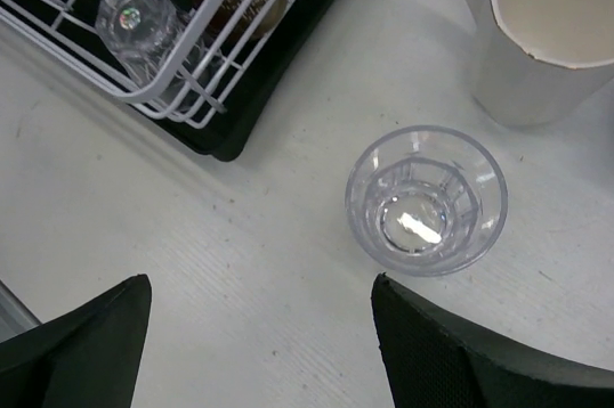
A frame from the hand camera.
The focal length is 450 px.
Left or right: which lateral move takes the gripper away from the black tray seen at x=221, y=140? Answer: right
Looking at the picture, would you say the cream mug seen at x=546, y=16 is left or right of the black tray seen at x=221, y=140? Answer: right
Compared to the cream mug seen at x=546, y=16, which way vertically is the black tray seen at x=221, y=140 in the image, down or up? Answer: down
